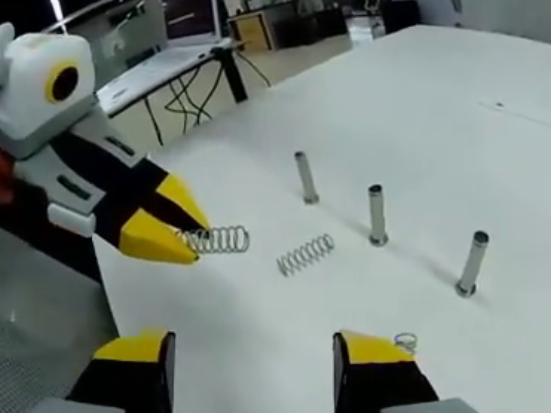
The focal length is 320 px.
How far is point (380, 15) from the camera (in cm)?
391.2
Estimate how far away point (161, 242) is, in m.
0.179
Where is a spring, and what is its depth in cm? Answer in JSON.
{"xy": [315, 248], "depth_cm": 28.1}
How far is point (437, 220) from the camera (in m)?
0.254
